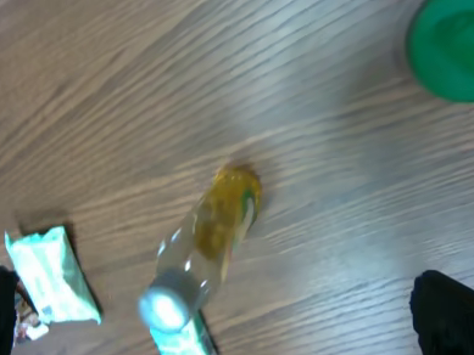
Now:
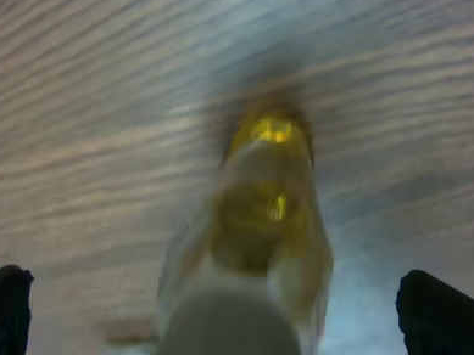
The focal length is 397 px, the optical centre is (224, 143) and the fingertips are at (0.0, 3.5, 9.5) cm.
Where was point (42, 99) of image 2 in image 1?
[105, 163]
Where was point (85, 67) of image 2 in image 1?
[127, 144]
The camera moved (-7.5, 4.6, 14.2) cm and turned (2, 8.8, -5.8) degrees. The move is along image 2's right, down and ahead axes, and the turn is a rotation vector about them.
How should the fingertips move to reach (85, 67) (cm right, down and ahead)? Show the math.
In image 1: (127, 144)
Lens distortion: small
With the camera's turn undone = (127, 144) rotated by (-2, -8.8, 5.8) degrees = (59, 145)
Disparity in y = 145 − 67 = 78 px
Pixels from centre = 145 − 143 = 2 px
Depth = (focal length × move down − pixels from centre × move ahead) ÷ disparity = (397 × 4.6 − 2 × 14.2) ÷ 78 = (1826.2 − 28.4) ÷ 78 = 1797.8 ÷ 78 = 23.0 cm
Right of the camera = (x − centre x) × depth ÷ focal length = (85 − 224) × 23.0 ÷ 397 = -8.1 cm
Down from the camera = (y − centre y) × depth ÷ focal length = (67 − 143) × 23.0 ÷ 397 = -4.4 cm
From the fingertips = (right, down, depth) − fingertips = (-8.1, -4.4, 23.0) − (0.0, 3.5, 9.5) = (-8.1, -7.9, 13.5) cm
Between the fingers? no
